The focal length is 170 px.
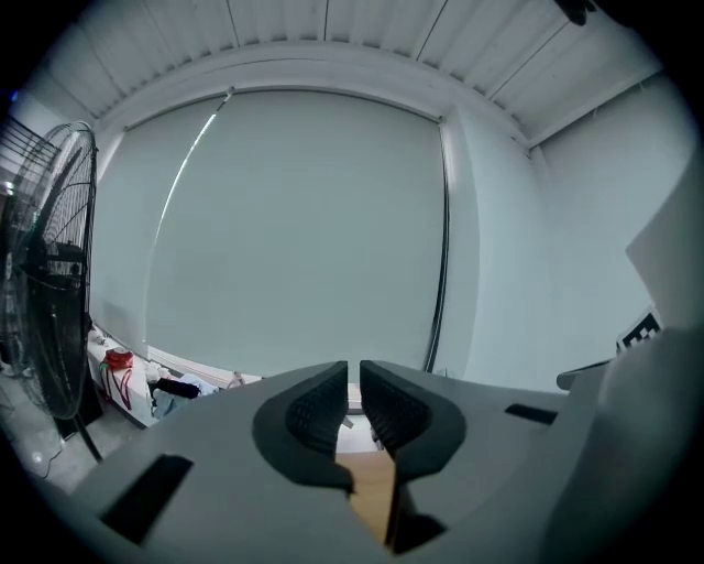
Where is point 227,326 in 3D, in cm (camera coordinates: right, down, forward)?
(-60.9, 21.7, 68.2)

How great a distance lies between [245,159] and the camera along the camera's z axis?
0.70 m

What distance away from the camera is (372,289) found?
83.3cm

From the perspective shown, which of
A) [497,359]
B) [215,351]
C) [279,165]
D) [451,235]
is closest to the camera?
[497,359]

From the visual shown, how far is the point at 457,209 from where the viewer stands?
0.84 meters

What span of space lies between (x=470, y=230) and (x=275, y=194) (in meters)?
1.01

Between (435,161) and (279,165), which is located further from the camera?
(435,161)

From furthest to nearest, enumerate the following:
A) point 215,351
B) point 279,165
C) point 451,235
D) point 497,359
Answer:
point 451,235 → point 279,165 → point 215,351 → point 497,359

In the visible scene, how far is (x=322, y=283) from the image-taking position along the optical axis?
0.78m

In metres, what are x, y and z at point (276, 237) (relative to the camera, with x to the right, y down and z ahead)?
(-0.361, -0.213, 0.737)

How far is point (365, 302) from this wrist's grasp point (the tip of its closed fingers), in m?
0.72

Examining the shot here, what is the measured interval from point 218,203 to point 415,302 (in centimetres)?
118.5

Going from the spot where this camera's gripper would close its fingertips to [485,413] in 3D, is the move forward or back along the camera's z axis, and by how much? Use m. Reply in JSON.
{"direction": "back", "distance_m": 0.068}

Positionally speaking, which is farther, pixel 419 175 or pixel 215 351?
pixel 419 175

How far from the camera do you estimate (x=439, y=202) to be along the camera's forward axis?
36.39 inches

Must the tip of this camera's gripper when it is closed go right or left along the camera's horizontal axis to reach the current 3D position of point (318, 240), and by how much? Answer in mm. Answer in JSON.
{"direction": "left", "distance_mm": 172}

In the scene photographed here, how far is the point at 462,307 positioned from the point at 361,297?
0.52 meters

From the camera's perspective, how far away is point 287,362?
743mm

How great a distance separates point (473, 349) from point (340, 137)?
1350 millimetres

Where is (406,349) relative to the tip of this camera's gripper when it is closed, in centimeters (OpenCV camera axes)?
(29.8, 33.1, 76.9)

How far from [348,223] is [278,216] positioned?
344 millimetres

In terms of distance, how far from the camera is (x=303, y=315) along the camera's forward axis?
0.76 m

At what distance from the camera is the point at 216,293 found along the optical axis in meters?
0.67

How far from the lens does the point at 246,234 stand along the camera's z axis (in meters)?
0.71

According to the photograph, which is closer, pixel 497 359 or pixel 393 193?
pixel 497 359

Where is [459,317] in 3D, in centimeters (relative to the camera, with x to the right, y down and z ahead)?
(54.3, 18.2, 74.9)

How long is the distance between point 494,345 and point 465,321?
0.19 metres
